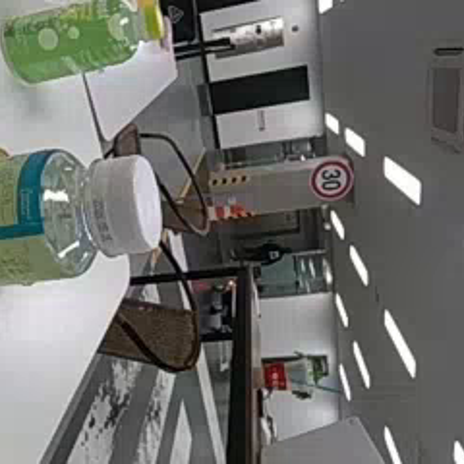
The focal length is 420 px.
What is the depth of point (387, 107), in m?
4.959
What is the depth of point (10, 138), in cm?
40.0
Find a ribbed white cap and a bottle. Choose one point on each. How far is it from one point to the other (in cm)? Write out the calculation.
Ribbed white cap: pixel (122, 190), depth ≈ 15.9 cm
Bottle: pixel (6, 221), depth ≈ 16.2 cm
Difference in the image plane ≈ 4.7 cm
Depth difference = 16.2 - 15.9 = 0.3 cm
Distance = √(difference in the image plane² + depth difference²) = √(4.7² + 0.3²) = 4.7 cm
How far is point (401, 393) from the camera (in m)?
5.922
